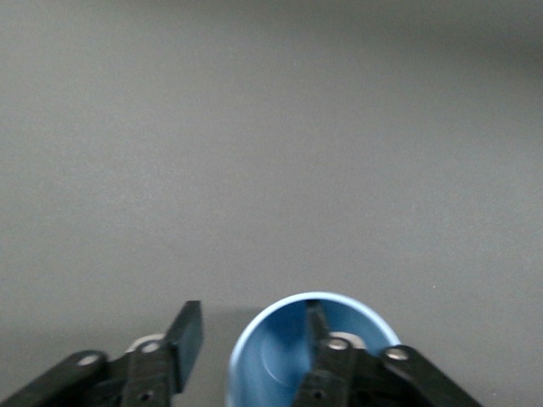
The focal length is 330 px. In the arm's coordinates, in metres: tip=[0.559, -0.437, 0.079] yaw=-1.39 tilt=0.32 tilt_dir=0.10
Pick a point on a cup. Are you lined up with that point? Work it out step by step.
Cup: pixel (271, 360)
Where the gripper would land: (254, 326)
Offset right in the image ≈ 0.009 m
Offset up in the image ≈ -0.023 m
Image right, in the arm's axes = (cos(yaw), sin(yaw)) = (cos(-1.39), sin(-1.39)) = (0.180, -0.984)
Image up, in the arm's axes = (-sin(yaw), cos(yaw)) = (0.984, 0.180)
Move = offset right × image right + offset up × image up = 0.009 × (0.180, -0.984) + (-0.023) × (0.984, 0.180) = (-0.021, -0.013) m
Goal = tip + move = (0.559, -0.437) + (-0.021, -0.013) = (0.538, -0.450) m
Distance to move = √((-0.021)² + (-0.013)²) = 0.025 m
Lined up (within 0.02 m)? 0.025 ≥ 0.02, so no
